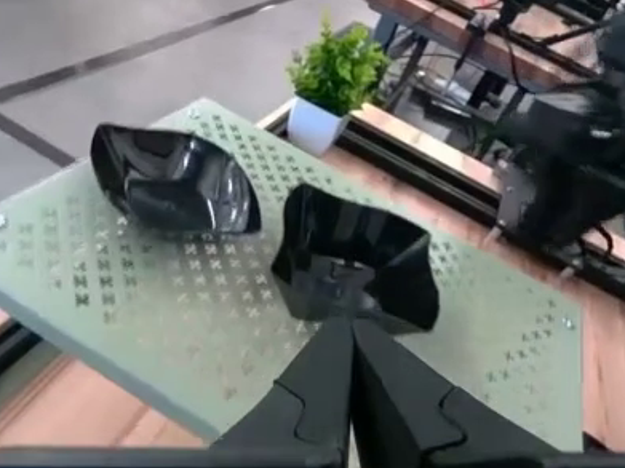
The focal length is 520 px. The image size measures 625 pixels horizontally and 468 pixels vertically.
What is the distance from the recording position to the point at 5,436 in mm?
321

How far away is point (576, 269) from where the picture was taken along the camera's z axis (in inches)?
27.34

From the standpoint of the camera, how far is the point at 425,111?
114.20 inches

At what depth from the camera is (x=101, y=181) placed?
0.262 m

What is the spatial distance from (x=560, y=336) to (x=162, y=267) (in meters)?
0.251

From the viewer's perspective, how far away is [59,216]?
26.8 cm

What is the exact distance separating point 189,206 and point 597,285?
0.637 metres

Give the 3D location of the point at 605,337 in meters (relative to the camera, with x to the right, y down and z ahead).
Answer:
(0.359, 0.128, 0.628)

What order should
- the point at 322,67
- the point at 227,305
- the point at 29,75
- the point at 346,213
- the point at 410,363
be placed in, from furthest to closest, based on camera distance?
1. the point at 29,75
2. the point at 322,67
3. the point at 346,213
4. the point at 227,305
5. the point at 410,363

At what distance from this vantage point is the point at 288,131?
68.3cm

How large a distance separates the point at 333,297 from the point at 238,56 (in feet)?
9.669

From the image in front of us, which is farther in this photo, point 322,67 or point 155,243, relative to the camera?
point 322,67

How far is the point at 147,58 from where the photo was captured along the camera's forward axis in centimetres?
264.0

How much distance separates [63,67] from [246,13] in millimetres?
1632

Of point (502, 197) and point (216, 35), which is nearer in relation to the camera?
point (502, 197)

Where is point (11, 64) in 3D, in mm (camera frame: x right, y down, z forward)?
(-1276, -719, 2206)

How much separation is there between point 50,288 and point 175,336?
61 mm

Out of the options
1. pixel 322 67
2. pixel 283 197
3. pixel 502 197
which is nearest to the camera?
pixel 283 197

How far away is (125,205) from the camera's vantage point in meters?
0.256

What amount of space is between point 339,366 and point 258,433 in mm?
23

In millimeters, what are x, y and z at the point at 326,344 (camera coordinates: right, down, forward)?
(3, 19, 89)

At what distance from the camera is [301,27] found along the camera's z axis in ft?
12.051

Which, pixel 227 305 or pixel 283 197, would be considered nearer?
pixel 227 305
